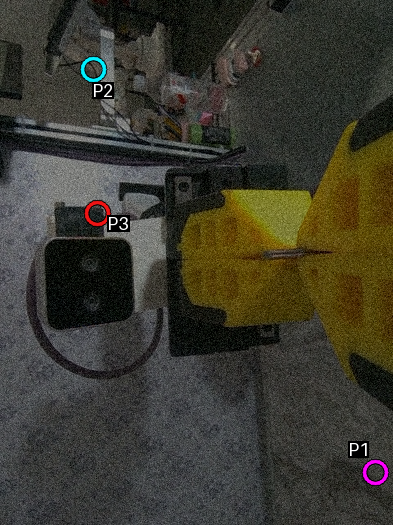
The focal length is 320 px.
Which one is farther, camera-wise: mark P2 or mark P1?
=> When mark P2 and mark P1 are compared by camera distance, the farther is mark P2.
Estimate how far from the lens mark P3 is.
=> The estimated depth of mark P3 from the camera is 6.3 inches.
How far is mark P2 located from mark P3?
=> The actual distance between mark P2 and mark P3 is close to 25.1 inches.
